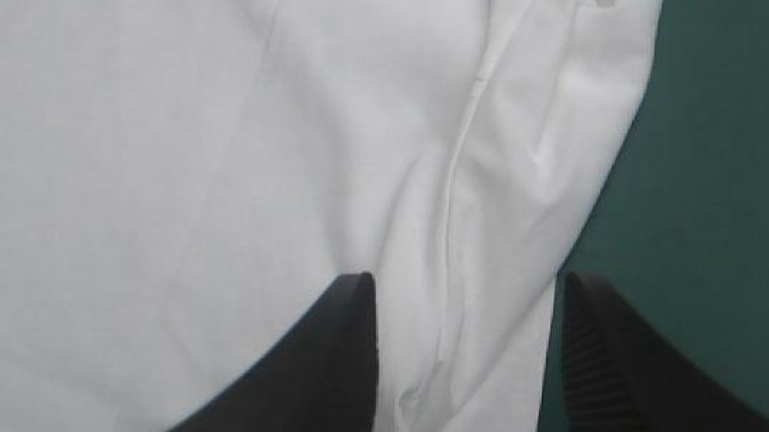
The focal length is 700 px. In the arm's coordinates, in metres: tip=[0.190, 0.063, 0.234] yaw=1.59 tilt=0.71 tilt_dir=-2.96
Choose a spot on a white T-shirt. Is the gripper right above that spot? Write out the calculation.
White T-shirt: pixel (303, 56)
Going straight down, the gripper lands at: (512, 358)
Offset right in the picture ~ -0.090 m
Offset up in the picture ~ 0.126 m
Picture right, in the arm's axes = (cos(yaw), sin(yaw)) = (cos(1.59), sin(1.59)) = (-0.019, 1.000)
Picture up, in the arm's axes = (-sin(yaw), cos(yaw)) = (-1.000, -0.019)
Move = offset right * picture right + offset up * picture up = -0.090 * (-0.019, 1.000) + 0.126 * (-1.000, -0.019) = (-0.124, -0.092) m
Goal = tip + move = (0.190, 0.063) + (-0.124, -0.092) = (0.066, -0.029) m
Length of the move = sqrt((-0.124)**2 + (-0.092)**2) = 0.154 m
Lined up (within 0.02 m)? 0.154 >= 0.02, so no
